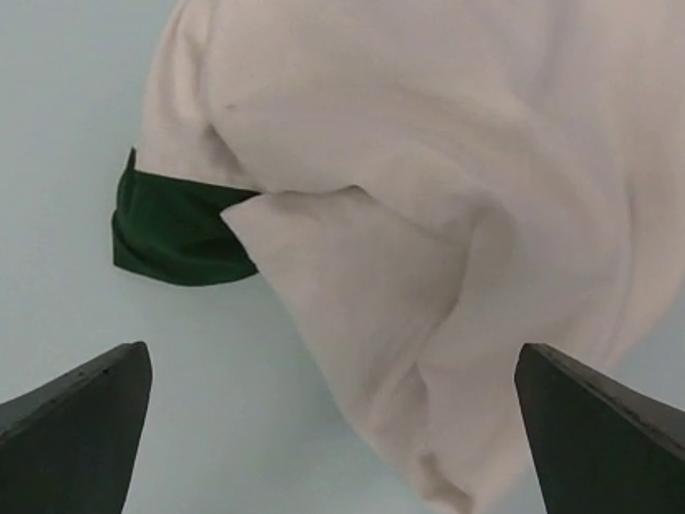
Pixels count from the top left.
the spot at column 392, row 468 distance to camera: 12.6in
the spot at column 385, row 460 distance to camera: 12.0in
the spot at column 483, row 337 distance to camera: 11.2in
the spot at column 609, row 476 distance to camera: 4.0in
